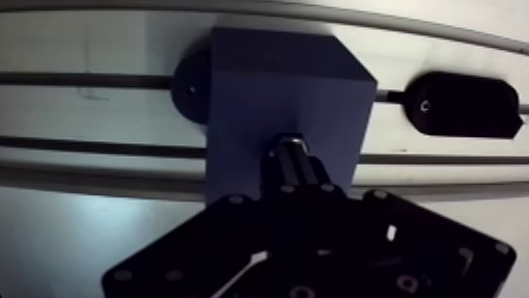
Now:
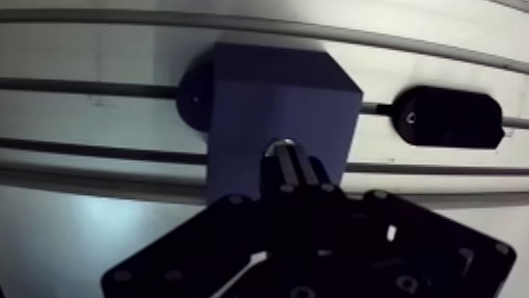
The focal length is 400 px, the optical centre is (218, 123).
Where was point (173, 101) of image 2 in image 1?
[168, 91]
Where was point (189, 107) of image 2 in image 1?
[185, 98]
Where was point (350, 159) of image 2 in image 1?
[363, 150]
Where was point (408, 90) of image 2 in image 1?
[421, 76]
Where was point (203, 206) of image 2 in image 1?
[203, 204]
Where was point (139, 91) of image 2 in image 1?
[132, 82]
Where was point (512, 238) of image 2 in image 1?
[523, 230]
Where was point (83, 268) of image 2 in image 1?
[82, 268]
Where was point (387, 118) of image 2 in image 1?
[399, 106]
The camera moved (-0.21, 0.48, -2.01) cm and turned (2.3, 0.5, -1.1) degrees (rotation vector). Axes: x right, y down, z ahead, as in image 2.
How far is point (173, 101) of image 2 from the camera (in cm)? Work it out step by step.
In image 1: (168, 91)
Lens distortion: small
With the camera's turn undone = (168, 91) rotated by (-2.3, -0.5, 1.1) degrees = (165, 106)
Shift in x = 165 - 173 = -8 px, too small to triangulate
Estimated depth: about 26.6 cm
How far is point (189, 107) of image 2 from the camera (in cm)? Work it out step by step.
In image 1: (185, 98)
Lens distortion: small
With the camera's turn undone = (185, 98) rotated by (-2.3, -0.5, 1.1) degrees = (182, 113)
Shift in x = 182 - 189 = -7 px, too small to triangulate
Estimated depth: about 25.4 cm
